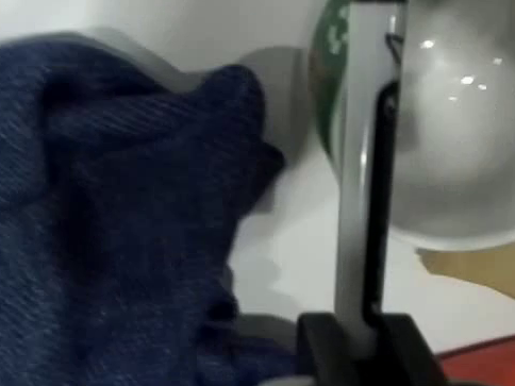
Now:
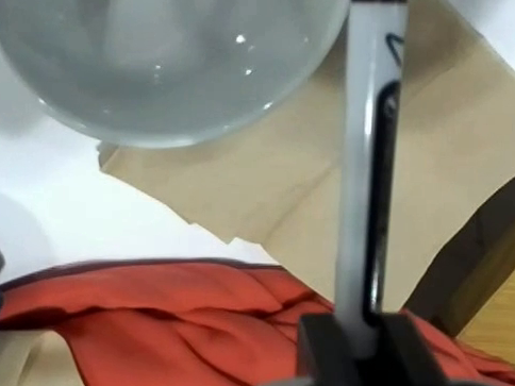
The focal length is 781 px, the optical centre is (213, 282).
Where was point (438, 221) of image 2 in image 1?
out of view
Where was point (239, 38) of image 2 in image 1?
out of view
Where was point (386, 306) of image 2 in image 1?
out of view
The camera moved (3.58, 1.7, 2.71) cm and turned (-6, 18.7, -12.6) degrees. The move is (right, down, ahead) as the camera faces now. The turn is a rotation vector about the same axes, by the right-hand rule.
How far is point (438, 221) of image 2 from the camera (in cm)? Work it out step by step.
Match in image 1: out of view, so can't triangulate
Depth by eye: about 49.2 cm
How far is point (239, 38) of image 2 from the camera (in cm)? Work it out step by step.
Match in image 1: out of view, so can't triangulate
Depth by eye: about 30.1 cm
